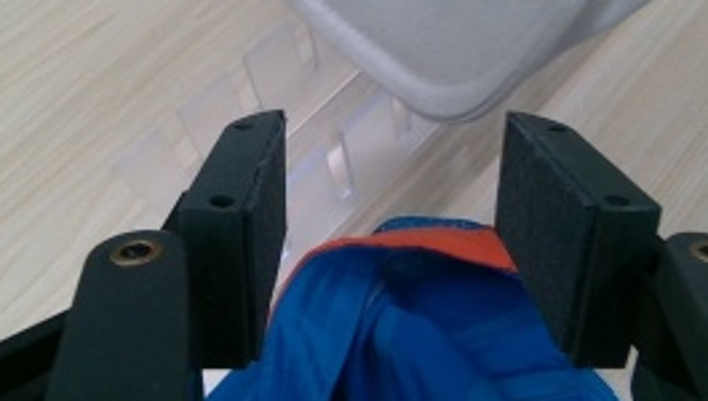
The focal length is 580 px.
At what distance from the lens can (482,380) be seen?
0.706 ft

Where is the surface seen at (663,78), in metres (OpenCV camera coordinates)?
(0.161, -0.063, 0.294)

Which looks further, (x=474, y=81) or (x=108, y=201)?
(x=108, y=201)

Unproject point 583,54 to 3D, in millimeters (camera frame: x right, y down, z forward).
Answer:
(125, -79, 310)

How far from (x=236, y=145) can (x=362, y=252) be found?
0.141 m

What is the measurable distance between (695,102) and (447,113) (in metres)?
0.147

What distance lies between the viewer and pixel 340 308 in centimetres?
23.0

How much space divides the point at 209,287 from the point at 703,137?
0.274 meters

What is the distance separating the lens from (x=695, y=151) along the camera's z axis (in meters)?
0.274

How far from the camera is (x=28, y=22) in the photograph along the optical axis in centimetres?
40.4

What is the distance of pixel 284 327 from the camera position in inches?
8.76

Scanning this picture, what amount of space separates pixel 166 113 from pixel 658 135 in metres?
0.268

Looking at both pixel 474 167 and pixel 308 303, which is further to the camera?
pixel 474 167

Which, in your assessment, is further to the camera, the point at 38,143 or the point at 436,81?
the point at 38,143

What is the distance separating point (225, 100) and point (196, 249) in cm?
19.6

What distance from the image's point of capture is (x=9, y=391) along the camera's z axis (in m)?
0.068

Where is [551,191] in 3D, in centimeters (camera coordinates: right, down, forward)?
(3.1, -0.2, 9.0)

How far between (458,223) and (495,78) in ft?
0.249

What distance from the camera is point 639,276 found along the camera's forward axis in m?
0.081

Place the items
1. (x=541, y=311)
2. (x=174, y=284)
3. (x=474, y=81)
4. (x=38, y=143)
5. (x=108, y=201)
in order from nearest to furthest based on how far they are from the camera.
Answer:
(x=174, y=284) → (x=541, y=311) → (x=474, y=81) → (x=108, y=201) → (x=38, y=143)

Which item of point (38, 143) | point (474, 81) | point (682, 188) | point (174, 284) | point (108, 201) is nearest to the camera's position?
point (174, 284)

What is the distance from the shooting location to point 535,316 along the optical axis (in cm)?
23.2

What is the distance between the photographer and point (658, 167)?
274 millimetres
